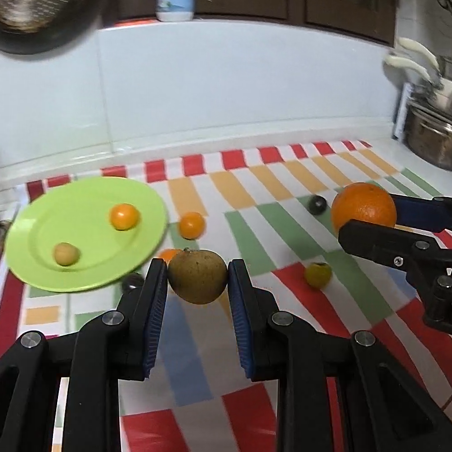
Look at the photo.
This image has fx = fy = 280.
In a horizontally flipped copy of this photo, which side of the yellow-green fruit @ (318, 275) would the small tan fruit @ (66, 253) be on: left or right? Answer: right
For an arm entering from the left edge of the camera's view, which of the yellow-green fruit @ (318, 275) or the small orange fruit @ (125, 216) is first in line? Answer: the small orange fruit
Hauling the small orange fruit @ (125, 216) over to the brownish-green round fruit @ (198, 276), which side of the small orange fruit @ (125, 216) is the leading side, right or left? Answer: right
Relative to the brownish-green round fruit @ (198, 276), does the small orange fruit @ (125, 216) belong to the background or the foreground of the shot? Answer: the background
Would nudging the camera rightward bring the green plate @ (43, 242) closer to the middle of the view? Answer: no
